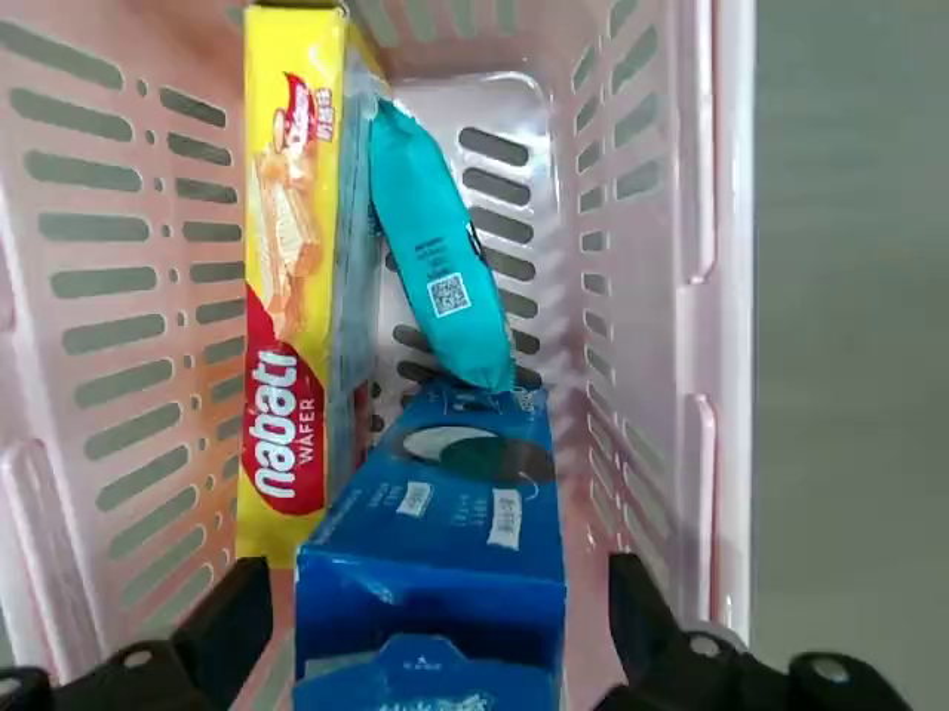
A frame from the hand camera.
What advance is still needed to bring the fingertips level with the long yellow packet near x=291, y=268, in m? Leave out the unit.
0.04
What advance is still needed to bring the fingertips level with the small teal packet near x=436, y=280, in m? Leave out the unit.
0.09
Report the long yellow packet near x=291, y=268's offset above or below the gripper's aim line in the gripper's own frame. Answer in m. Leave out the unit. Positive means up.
0.08
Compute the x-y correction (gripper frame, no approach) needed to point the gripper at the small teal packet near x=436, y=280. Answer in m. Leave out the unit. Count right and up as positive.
(-0.01, 0.08)
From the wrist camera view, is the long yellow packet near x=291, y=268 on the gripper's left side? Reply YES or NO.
YES
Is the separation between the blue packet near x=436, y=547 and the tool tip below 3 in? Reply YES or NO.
YES
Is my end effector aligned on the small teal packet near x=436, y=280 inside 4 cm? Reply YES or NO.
NO
